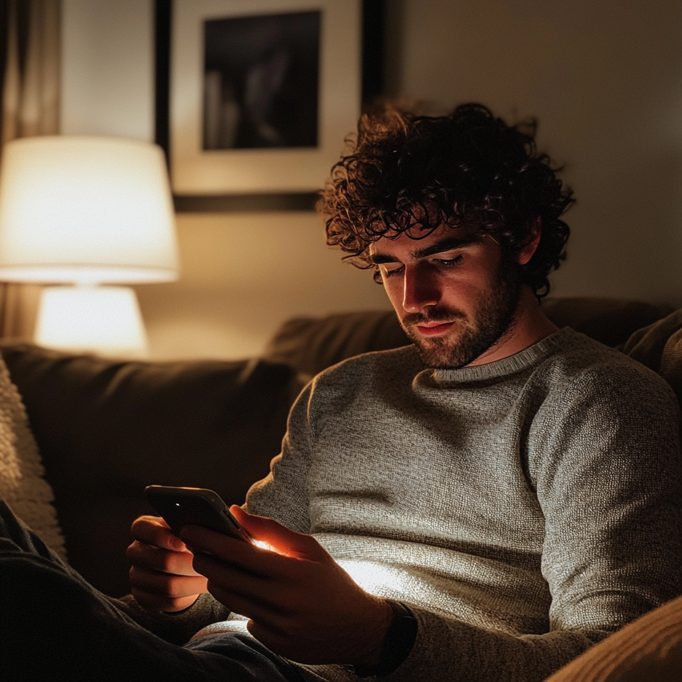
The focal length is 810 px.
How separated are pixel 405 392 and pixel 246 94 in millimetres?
1295

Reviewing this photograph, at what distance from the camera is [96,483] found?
1525 mm

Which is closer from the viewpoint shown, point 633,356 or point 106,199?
point 633,356

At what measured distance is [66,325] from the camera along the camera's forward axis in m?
1.96

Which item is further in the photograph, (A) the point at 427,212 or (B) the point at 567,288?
(B) the point at 567,288

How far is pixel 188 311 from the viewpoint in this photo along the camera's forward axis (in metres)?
2.35

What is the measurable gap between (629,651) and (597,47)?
5.38ft

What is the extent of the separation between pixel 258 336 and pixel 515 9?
3.53 ft

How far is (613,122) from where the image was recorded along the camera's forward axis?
1.88 meters

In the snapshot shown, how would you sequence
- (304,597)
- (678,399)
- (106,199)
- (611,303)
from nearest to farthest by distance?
(304,597), (678,399), (611,303), (106,199)

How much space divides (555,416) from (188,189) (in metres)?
1.59

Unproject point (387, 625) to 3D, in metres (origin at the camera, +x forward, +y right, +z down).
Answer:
(0.79, 0.05, 0.28)

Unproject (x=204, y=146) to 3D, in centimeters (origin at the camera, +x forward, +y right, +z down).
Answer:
(229, -38, -55)

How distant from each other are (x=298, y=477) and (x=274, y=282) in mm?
1071

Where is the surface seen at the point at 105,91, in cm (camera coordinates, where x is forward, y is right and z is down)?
(243, -71, -75)

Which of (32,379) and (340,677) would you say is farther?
(32,379)

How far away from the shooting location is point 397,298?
1.21 meters

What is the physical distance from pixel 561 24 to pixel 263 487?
135cm

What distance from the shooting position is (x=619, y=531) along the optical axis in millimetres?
843

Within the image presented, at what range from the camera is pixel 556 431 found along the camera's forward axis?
0.97 meters

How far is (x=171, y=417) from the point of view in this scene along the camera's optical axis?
153 centimetres

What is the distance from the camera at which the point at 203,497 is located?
76 centimetres

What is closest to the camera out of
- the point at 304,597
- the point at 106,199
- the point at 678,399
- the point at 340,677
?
the point at 304,597
